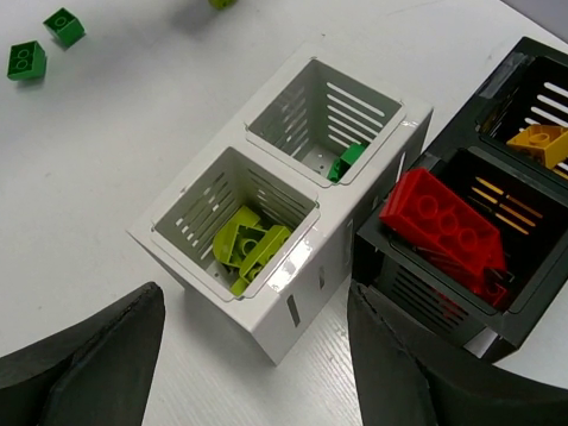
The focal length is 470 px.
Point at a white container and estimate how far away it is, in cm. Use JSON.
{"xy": [267, 163], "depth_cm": 29.9}
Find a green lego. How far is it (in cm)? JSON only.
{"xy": [64, 26], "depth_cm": 53.6}
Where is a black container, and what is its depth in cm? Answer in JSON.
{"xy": [550, 214], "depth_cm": 27.5}
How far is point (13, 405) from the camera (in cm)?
6.5
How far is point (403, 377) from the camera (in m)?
0.09
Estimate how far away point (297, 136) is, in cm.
38.2
